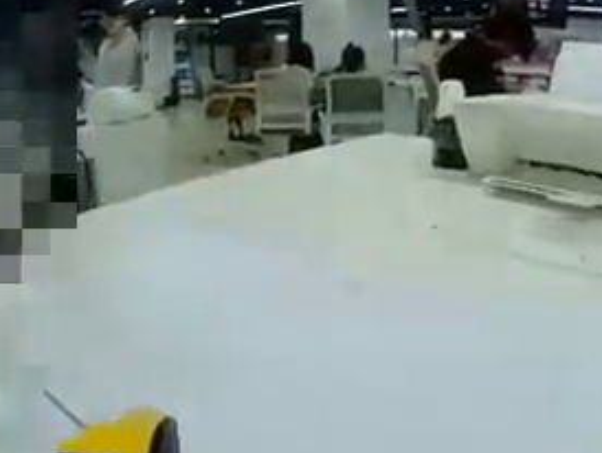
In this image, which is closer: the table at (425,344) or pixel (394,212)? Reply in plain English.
It's the table at (425,344).
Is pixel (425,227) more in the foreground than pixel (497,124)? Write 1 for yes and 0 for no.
1
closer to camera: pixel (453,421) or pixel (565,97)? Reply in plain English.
Pixel (453,421) is nearer the lens.
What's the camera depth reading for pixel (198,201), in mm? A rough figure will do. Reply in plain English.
About 764 millimeters from the camera.
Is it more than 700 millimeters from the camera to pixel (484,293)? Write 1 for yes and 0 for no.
0
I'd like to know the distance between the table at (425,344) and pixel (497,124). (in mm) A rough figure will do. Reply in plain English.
Estimated: 529 millimeters.
